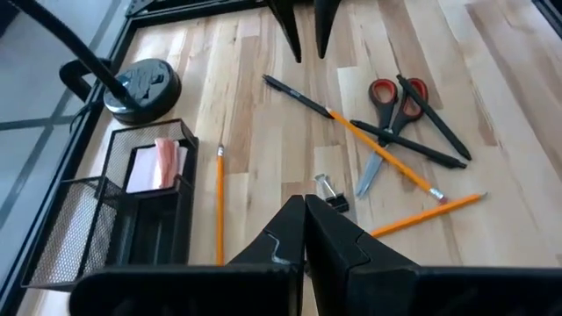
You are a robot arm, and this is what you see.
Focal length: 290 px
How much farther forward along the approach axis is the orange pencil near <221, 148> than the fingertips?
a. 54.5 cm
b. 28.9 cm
b.
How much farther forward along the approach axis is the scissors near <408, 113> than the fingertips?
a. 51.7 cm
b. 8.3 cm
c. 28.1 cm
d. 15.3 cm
c.
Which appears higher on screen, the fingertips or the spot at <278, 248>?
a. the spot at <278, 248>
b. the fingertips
b.
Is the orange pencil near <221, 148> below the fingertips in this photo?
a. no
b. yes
a.
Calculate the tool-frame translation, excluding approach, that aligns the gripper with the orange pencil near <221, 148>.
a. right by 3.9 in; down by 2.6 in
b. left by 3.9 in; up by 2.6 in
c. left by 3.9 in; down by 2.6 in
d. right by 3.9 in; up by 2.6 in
c.
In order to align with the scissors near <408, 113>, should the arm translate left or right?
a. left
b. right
b.
